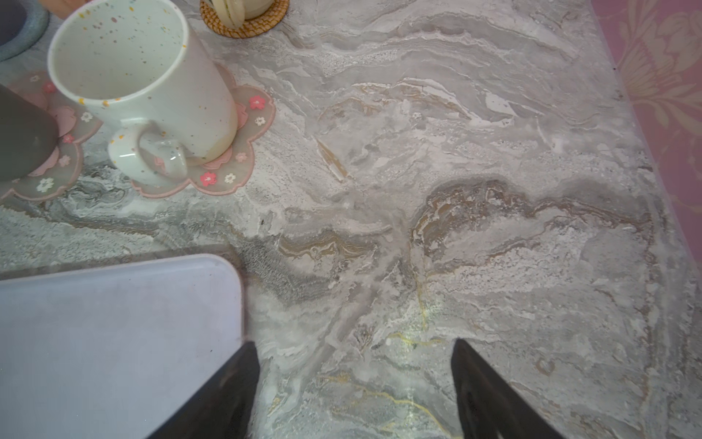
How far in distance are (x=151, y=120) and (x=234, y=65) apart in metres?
0.151

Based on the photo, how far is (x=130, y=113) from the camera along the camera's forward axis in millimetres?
159

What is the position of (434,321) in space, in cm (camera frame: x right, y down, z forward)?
(6.8, 8.4, 20.6)

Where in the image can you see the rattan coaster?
(246, 28)

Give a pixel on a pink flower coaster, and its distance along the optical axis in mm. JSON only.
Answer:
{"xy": [227, 167], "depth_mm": 245}

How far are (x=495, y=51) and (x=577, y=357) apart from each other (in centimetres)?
29.8

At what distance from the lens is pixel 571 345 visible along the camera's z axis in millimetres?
201

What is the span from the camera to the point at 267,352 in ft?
0.657

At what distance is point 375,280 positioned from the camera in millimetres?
216

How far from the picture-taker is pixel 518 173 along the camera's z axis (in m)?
0.244

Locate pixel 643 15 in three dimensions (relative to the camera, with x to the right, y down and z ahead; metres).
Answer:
(0.362, -0.231, 0.307)

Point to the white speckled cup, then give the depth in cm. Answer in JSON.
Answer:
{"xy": [136, 76], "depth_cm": 21.4}

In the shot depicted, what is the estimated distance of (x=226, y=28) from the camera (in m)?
0.290

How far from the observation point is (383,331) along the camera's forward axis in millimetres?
204

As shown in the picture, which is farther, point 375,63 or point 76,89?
point 375,63

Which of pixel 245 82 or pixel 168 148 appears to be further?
pixel 245 82

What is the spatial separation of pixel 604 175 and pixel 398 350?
0.839ft

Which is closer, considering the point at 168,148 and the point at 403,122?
the point at 168,148

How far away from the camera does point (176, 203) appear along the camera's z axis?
23.6cm

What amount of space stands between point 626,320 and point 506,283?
0.323 ft
